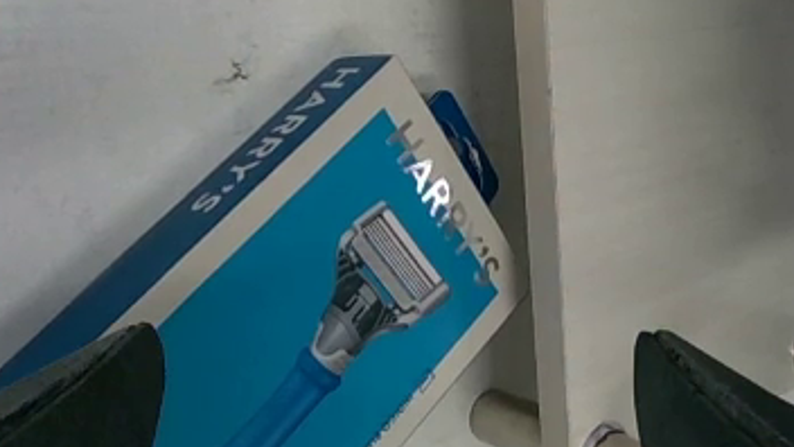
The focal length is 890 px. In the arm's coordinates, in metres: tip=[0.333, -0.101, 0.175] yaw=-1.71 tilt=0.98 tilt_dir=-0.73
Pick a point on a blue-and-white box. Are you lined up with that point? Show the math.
Blue-and-white box: pixel (332, 276)
Spot straight below the gripper: (89, 246)
Offset right in the picture ≈ 0.066 m
Offset up in the picture ≈ -0.012 m
Picture right, in the arm's axes = (cos(yaw), sin(yaw)) = (cos(-1.71), sin(-1.71)) = (-0.139, -0.990)
Picture up, in the arm's axes = (-sin(yaw), cos(yaw)) = (0.990, -0.139)
Move = offset right × picture right + offset up × picture up = 0.066 × (-0.139, -0.990) + (-0.012) × (0.990, -0.139) = (-0.021, -0.064) m
Target = tip + move = (0.333, -0.101) + (-0.021, -0.064) = (0.312, -0.165) m
Length of the move = √((-0.021)² + (-0.064)²) = 0.067 m
Lined up (within 0.02 m)? 0.067 ≥ 0.02, so no
